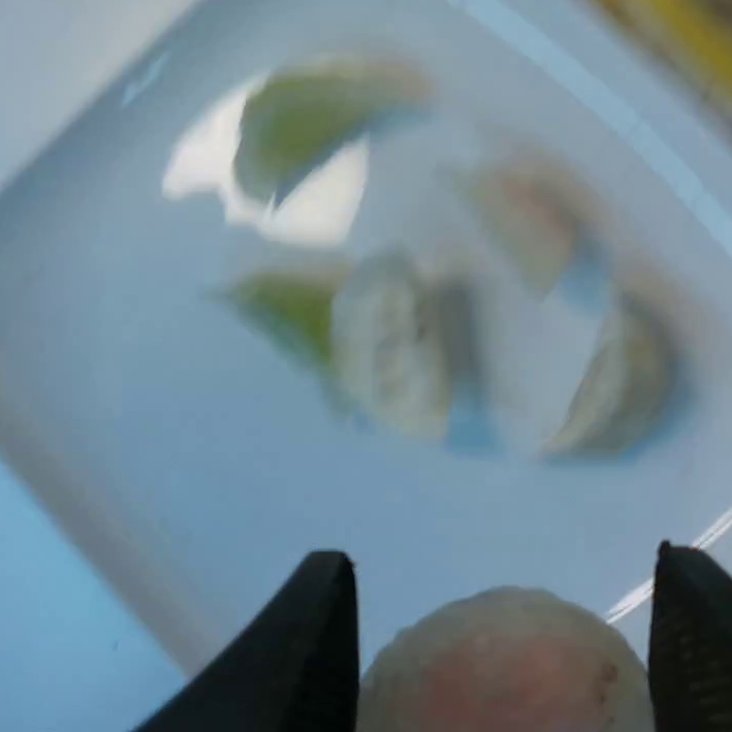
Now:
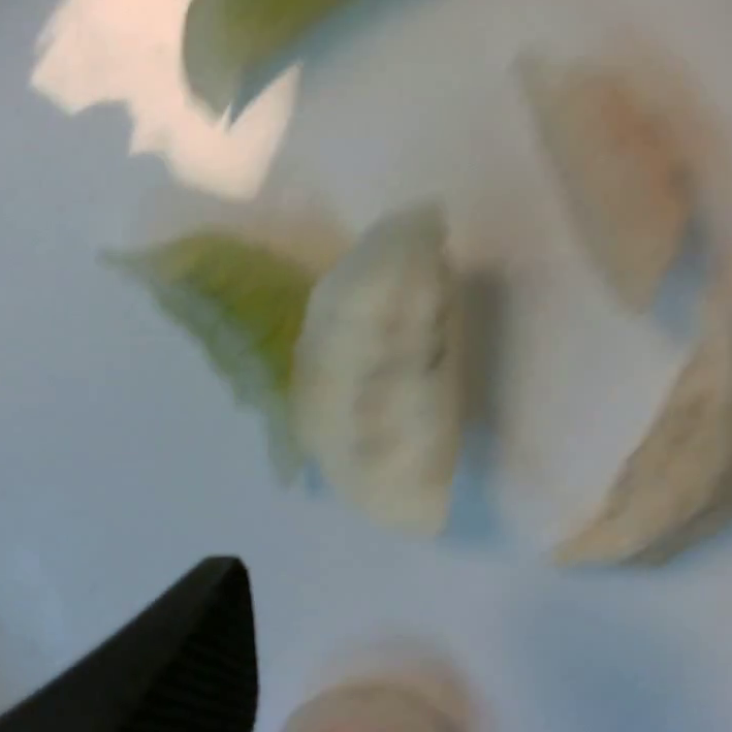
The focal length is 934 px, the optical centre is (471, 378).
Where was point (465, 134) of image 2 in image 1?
[414, 202]
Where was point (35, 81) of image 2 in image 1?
[143, 189]
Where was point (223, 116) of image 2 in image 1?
[261, 202]
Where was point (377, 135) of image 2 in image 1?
[358, 207]
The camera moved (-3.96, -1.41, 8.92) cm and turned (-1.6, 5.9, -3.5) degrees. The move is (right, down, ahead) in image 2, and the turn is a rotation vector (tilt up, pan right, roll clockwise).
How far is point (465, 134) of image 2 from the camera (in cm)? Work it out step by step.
Same point in image 1: (414, 202)
Lens distortion: small
With the camera's turn undone = (414, 202) rotated by (1.6, -5.9, 3.5) degrees = (328, 167)
Shift in x = 328 - 465 = -137 px
Pixels from centre = 328 - 471 = -143 px
Depth = (focal length * move right - pixels from centre * move ahead) / shift = (934 * (-3.96) - (-143) * 8.92) / (-137) = (-3698.64 - (-1275.56)) / (-137) = -2423.08 / (-137) = 17.7 cm
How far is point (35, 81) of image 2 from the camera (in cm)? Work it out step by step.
Same point in image 1: (143, 189)
Lens distortion: small
With the camera's turn undone = (143, 189) rotated by (1.6, -5.9, 3.5) degrees = (42, 129)
Shift in y = 129 - 81 = 48 px
Pixels from centre = 129 - 378 = -249 px
Depth = (focal length * move down - pixels from centre * move ahead) / shift = (934 * (-1.41) - (-249) * 8.92) / 48 = (-1316.94 - (-2221.08)) / 48 = 904.14 / 48 = 18.8 cm
